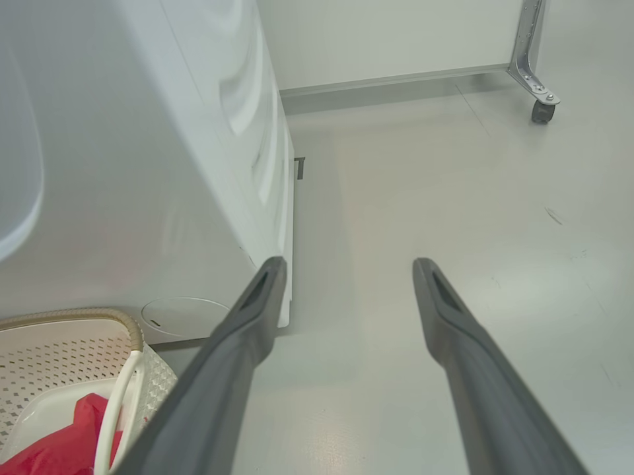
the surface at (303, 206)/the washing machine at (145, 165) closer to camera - The washing machine at (145, 165)
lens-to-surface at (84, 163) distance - 221 millimetres
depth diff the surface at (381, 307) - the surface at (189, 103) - 200 millimetres
